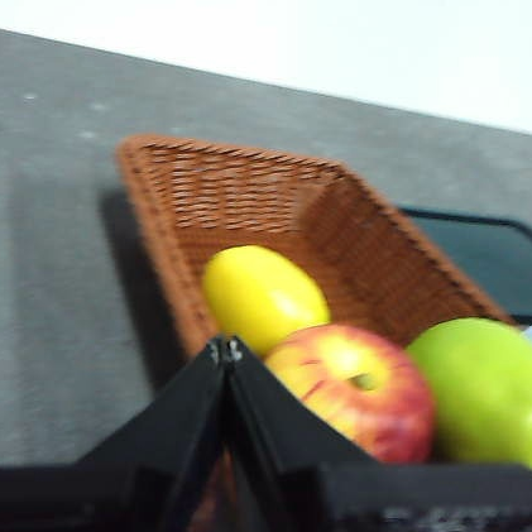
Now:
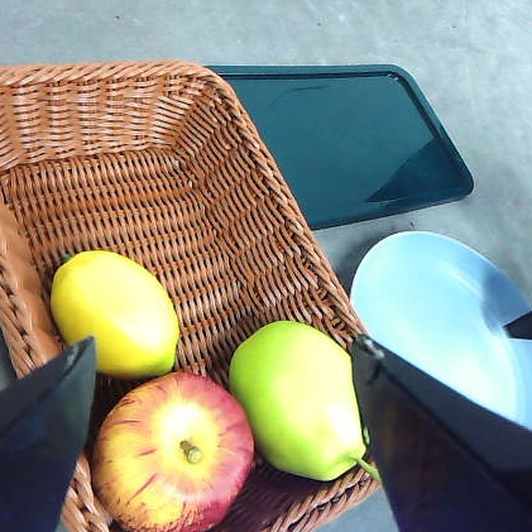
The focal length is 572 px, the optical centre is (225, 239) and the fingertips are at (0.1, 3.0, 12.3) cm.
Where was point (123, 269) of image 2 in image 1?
[275, 259]
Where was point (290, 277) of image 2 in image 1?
[446, 314]
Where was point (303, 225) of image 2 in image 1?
[453, 266]
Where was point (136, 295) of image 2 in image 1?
[288, 279]
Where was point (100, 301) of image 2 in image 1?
[254, 275]
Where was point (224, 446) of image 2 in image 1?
[398, 382]
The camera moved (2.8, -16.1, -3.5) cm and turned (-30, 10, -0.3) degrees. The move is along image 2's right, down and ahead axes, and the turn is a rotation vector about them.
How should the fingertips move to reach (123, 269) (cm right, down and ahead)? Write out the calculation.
In image 1: (275, 259)
Lens distortion: small
Corrected for the turn = (275, 259) rotated by (30, -10, 0.3) degrees = (173, -66)
Shift in y = -66 - 269 = -335 px
Pixels from centre = -66 - 239 = -305 px
Depth = (focal length * move down - pixels from centre * move ahead) / shift = (572 * (-16.1) - (-305) * (-3.5)) / (-335) = (-9209.2 - 1067.5) / (-335) = -10276.7 / (-335) = 30.7 cm
Right of the camera = (x - centre x) * depth / focal length = (123 - 225) * 30.7 / 572 = -5.5 cm
Down from the camera = (y - centre y) * depth / focal length = (269 - 239) * 30.7 / 572 = 1.6 cm
From the fingertips = (right, down, depth) - fingertips = (-5.5, 1.6, 30.7) - (0.1, 3.0, 12.3) = (-5.6, -1.4, 18.4) cm
Would closing now pinch that exact spot? no
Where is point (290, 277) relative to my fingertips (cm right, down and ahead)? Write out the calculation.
In image 1: (446, 314)
Lens distortion: small
Corrected for the turn = (446, 314) rotated by (30, -10, 0.3) degrees = (347, 6)
Shift in y = 6 - 277 = -271 px
Pixels from centre = 6 - 239 = -233 px
Depth = (focal length * move down - pixels from centre * move ahead) / shift = (572 * (-16.1) - (-233) * (-3.5)) / (-271) = (-9209.2 - 815.5) / (-271) = -10024.7 / (-271) = 37.0 cm
Right of the camera = (x - centre x) * depth / focal length = (290 - 225) * 37.0 / 572 = 4.2 cm
Down from the camera = (y - centre y) * depth / focal length = (277 - 239) * 37.0 / 572 = 2.5 cm
From the fingertips = (right, down, depth) - fingertips = (4.2, 2.5, 37.0) - (0.1, 3.0, 12.3) = (4.1, -0.5, 24.7) cm
Would closing now pinch that exact spot? no
